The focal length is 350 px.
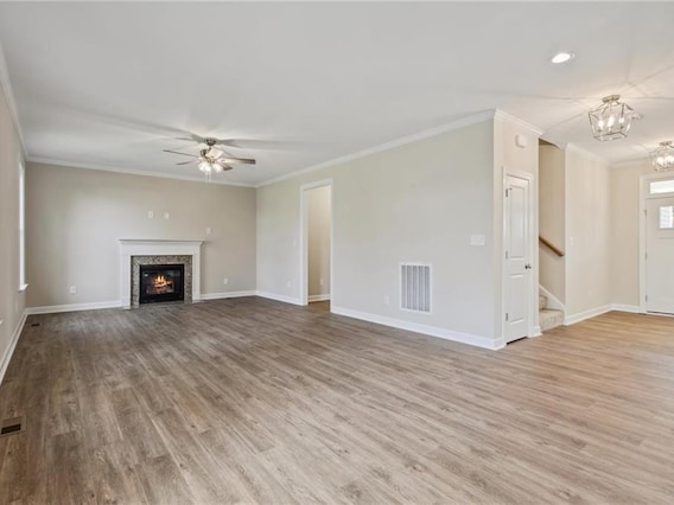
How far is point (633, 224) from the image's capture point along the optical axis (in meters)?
6.39

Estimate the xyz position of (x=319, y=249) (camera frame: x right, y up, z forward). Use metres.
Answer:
(-0.39, 0.06, 7.77)

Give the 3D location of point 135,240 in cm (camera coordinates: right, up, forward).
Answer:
(-397, 24, 684)

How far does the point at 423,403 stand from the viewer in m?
2.65

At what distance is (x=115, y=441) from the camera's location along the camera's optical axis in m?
2.11

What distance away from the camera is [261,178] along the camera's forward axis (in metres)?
7.77

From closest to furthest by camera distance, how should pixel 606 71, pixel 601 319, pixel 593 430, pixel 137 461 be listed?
pixel 137 461 → pixel 593 430 → pixel 606 71 → pixel 601 319

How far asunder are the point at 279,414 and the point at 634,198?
724cm

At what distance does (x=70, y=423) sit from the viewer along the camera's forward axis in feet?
7.59

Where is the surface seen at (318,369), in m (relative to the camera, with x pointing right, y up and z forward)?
(-0.18, -1.13, 3.39)

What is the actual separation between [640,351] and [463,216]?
8.16 feet

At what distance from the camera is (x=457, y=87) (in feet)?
10.9

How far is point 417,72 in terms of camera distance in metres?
3.06

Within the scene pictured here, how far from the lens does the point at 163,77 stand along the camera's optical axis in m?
3.12

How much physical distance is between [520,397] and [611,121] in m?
2.89

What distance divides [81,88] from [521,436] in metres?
4.67

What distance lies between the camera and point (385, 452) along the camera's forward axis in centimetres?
202

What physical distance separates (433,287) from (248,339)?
2.50 meters

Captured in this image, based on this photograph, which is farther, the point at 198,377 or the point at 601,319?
the point at 601,319

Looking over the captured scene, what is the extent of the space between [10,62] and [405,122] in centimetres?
382

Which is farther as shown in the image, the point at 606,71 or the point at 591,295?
the point at 591,295

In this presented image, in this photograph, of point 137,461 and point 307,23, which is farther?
point 307,23

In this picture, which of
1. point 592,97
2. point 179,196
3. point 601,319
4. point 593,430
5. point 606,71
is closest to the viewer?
point 593,430
